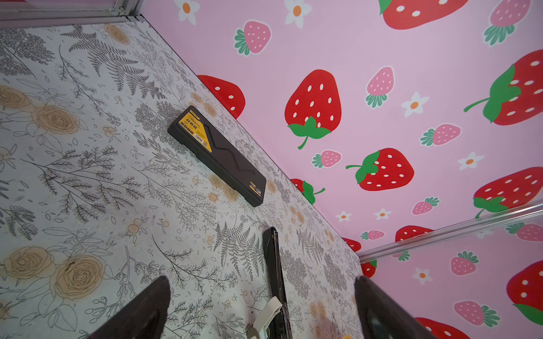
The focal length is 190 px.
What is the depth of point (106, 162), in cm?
26.0
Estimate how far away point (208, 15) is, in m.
0.469
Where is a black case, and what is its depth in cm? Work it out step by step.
Location: (225, 160)
Endpoints: (178, 116), (263, 200)
Apparent span = √((263 − 178)² + (200 − 116)²) = 120 px
True span ≈ 24.5 cm
Depth = focal length × true span ÷ apparent span = 190 × 24.5 ÷ 120 = 38.8 cm
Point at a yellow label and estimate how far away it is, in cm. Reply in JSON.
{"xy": [189, 123], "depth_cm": 38.0}
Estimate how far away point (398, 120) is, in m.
0.557
